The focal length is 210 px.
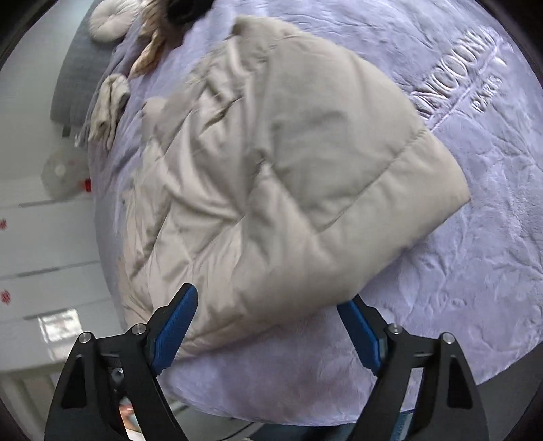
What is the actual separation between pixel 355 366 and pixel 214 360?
21.1 centimetres

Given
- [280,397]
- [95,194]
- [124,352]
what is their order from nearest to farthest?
[124,352] → [280,397] → [95,194]

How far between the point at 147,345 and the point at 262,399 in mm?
217

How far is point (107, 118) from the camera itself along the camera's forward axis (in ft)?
1.705

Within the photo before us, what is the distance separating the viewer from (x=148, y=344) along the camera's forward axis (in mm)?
62

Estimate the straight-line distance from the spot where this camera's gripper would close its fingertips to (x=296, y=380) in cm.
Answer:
12.8

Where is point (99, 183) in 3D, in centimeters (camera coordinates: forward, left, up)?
(83.9, 90.9, 25.6)

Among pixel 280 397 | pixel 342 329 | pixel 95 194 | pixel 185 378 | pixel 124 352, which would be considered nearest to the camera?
pixel 124 352

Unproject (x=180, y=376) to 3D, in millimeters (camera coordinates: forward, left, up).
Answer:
(312, 172, -292)

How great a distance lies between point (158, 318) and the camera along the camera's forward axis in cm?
7.8

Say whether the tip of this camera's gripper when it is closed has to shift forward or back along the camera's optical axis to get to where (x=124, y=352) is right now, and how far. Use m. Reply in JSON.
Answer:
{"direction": "back", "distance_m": 0.078}

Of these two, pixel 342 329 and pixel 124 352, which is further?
pixel 342 329

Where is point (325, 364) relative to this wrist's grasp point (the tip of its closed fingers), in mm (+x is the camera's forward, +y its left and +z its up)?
(25, -52, -85)

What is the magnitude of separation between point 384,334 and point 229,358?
9.45 inches

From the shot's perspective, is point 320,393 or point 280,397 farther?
point 280,397

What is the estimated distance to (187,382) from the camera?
12.04 inches

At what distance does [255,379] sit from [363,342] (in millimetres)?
200

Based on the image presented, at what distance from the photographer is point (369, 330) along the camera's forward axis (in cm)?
6.9

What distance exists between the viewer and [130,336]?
0.206 feet

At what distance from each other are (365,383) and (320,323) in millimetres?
72

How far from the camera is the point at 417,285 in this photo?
11.4 cm

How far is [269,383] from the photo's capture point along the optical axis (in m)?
0.192

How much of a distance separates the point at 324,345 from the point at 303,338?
0.075ft

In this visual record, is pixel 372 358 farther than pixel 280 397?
No

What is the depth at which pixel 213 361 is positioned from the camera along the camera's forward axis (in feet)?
0.858

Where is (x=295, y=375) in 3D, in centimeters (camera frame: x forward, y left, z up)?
(17.3, -2.9, -14.8)

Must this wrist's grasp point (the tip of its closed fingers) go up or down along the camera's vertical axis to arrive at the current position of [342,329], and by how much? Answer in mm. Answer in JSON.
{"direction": "down", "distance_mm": 44}
